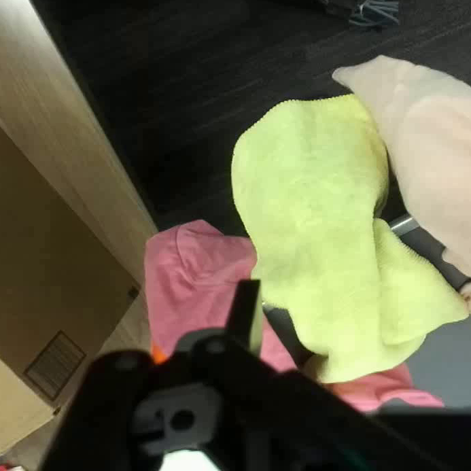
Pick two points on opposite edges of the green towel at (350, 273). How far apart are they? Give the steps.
Real size ~ 19.9 cm
Endpoints: (268, 112), (396, 364)
Size in the image = sqrt((396 - 268)**2 + (364 - 112)**2) = 283 px
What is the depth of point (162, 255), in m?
0.405
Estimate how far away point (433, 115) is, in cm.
29.3
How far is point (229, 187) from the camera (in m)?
1.406
